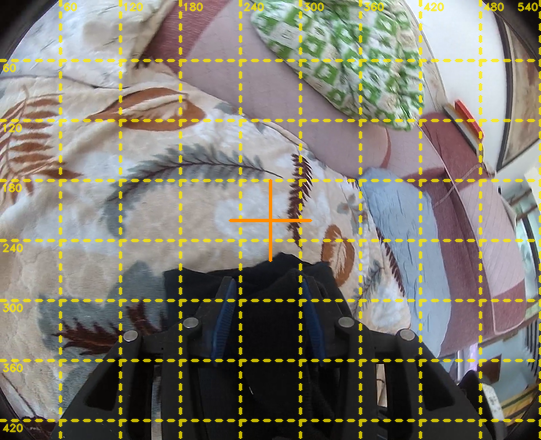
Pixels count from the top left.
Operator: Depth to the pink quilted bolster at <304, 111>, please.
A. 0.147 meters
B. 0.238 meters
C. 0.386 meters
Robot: C.
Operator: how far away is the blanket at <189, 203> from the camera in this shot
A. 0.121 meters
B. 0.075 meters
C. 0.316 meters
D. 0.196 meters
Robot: D.
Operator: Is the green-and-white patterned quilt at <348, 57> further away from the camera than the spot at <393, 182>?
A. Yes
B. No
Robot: B.
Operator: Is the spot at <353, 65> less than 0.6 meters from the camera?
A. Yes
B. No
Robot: A.
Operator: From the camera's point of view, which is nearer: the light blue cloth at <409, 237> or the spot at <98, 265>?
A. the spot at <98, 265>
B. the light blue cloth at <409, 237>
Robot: A.
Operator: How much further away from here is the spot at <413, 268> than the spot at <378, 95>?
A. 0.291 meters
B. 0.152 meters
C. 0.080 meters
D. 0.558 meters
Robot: B.
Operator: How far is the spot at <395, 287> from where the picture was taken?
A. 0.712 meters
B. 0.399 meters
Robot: B.
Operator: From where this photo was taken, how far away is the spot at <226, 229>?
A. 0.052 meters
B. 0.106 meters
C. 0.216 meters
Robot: C.
